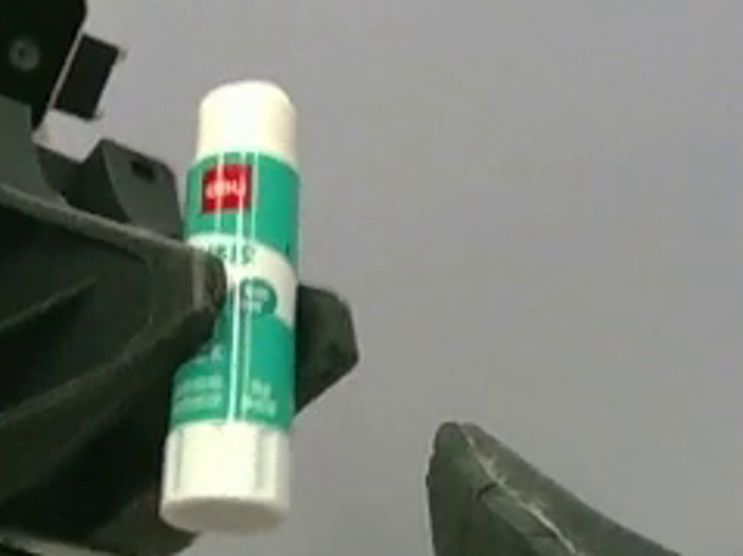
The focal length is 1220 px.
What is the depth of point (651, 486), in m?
0.793
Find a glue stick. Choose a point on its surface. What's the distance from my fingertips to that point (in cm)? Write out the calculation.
Where the fingertips would meet: pixel (151, 457), depth ~ 14.9 cm
Glue stick: pixel (228, 458), depth ~ 17.9 cm
Forward = object depth - fingertip depth = 17.9 - 14.9 = 3.0 cm
Right of the fingertips ~ 1.0 cm
Down from the fingertips ~ 0.4 cm
Distance = sqrt(forward**2 + right**2 + down**2) = sqrt(3.0**2 + 1.0**2 + 0.4**2) = 3.2 cm
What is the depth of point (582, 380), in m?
0.762
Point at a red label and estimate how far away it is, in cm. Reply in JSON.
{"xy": [228, 181], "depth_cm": 19.9}
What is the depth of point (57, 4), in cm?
31.6
